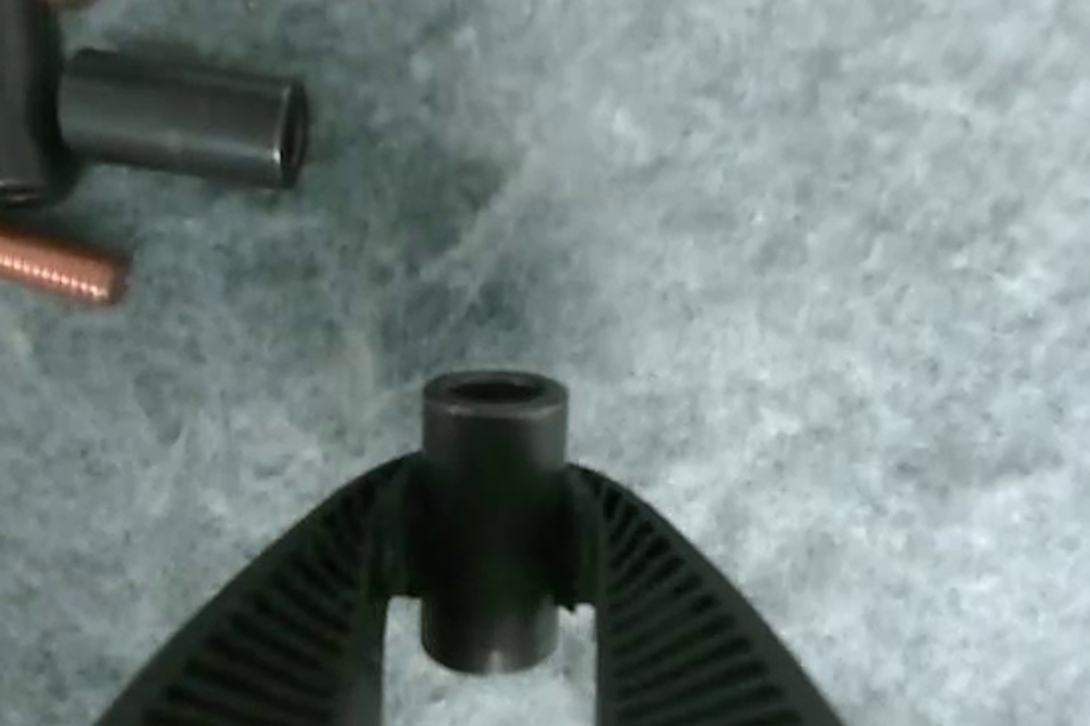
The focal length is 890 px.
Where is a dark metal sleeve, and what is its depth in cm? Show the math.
Position in the image: (154, 116)
Edge pixels: (174, 172), (191, 66)
Span in pixels = sqrt((191 - 174)^2 + (172 - 66)^2) = 107 px
Real span ≈ 1.6 cm
Depth = focal length * real span / span in pixels = 890 * 1.6 / 107 = 13.3 cm
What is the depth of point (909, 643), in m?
0.154
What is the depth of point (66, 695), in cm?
14.5
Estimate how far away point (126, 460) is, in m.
0.147
